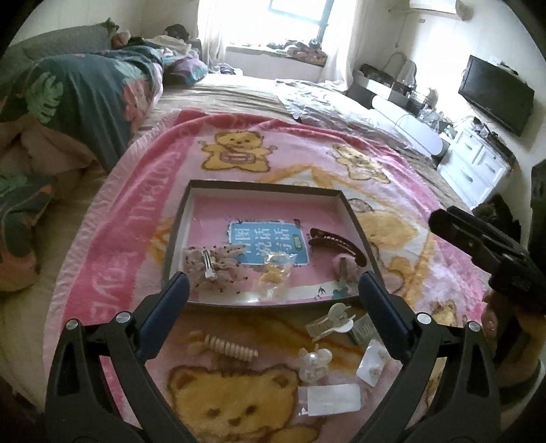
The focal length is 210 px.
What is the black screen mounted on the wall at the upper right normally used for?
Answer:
It is normally used for watching video.
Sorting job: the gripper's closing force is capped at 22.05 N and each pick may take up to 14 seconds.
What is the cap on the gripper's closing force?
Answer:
22.05 N
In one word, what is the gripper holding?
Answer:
Nothing
is the shallow dark-rimmed box at (352,219) closer than 90 cm to the camera
Return a boolean.
Answer:
True
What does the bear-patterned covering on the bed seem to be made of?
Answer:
It seems to be made of soft fabric.
